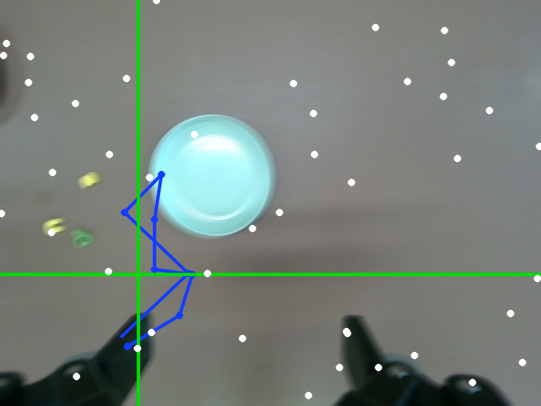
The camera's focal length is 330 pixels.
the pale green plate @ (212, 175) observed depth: 55.6 cm
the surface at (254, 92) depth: 53.7 cm
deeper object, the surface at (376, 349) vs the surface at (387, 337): the surface at (387, 337)
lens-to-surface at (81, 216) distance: 57.6 cm
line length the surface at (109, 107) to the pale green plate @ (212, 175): 20.6 cm
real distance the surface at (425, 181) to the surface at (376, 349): 49.4 cm
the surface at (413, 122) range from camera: 53.7 cm
